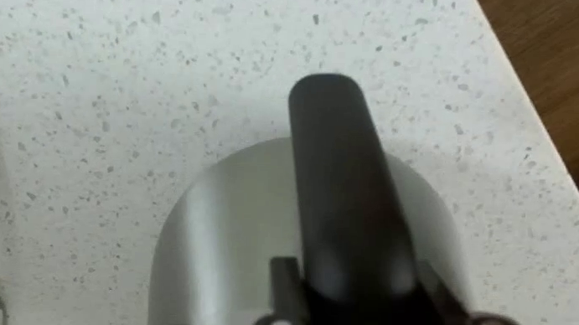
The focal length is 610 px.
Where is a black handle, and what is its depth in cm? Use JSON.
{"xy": [354, 231], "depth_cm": 14.7}
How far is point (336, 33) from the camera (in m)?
0.272
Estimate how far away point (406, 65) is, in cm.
27.8
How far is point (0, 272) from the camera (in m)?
0.341
